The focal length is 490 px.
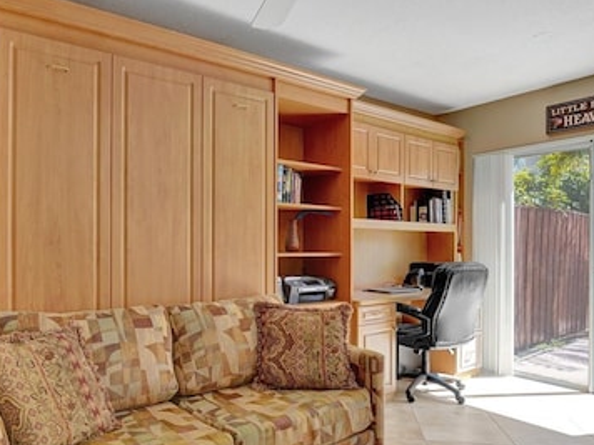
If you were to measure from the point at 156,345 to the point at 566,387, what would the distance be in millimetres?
3594

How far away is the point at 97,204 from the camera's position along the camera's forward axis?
2421 millimetres

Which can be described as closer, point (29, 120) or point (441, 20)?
point (29, 120)

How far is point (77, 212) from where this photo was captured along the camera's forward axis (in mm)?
2350

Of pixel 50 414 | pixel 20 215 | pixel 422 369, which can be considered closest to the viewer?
pixel 50 414

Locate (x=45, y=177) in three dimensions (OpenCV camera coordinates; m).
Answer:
(-1.21, -0.22, 2.27)

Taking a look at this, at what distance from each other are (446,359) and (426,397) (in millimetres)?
661

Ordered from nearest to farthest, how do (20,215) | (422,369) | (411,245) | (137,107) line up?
(20,215), (137,107), (422,369), (411,245)

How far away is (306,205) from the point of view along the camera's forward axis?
3.49 m

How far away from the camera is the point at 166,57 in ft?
8.91

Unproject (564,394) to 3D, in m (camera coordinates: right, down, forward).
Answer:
(2.12, 1.38, 4.03)

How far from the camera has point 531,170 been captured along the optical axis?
4638 millimetres

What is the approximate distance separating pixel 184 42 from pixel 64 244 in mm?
1283

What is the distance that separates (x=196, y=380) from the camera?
7.55ft

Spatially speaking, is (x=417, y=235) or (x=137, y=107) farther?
(x=417, y=235)

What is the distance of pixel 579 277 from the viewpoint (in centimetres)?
423

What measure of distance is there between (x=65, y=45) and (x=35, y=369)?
5.14 feet

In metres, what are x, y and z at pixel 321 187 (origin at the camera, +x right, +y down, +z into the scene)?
(0.18, -0.27, 3.89)

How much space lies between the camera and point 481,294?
395 cm

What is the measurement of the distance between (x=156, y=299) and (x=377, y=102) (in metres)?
3.00

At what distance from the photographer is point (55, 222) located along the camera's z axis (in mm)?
2281

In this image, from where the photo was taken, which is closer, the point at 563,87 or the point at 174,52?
the point at 174,52

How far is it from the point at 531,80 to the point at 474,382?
2.57 metres
